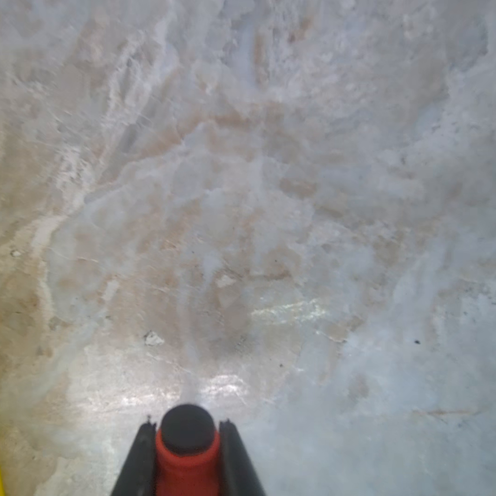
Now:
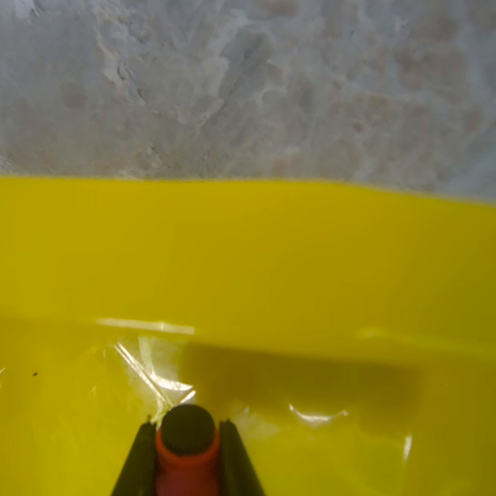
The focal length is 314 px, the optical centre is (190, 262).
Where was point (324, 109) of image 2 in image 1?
out of view
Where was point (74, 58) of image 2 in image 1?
out of view
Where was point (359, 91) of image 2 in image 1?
out of view
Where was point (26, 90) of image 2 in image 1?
out of view
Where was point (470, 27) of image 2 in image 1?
out of view
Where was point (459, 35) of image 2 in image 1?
out of view
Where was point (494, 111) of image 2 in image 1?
out of view
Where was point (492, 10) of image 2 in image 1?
out of view
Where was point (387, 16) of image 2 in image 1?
out of view
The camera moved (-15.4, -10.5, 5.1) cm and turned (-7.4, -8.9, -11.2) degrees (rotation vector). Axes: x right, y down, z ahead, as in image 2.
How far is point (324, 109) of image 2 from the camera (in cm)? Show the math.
Same point in image 1: out of view, so can't triangulate
Depth: about 9.3 cm
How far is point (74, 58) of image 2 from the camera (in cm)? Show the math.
Same point in image 1: out of view, so can't triangulate
Depth: about 10.6 cm
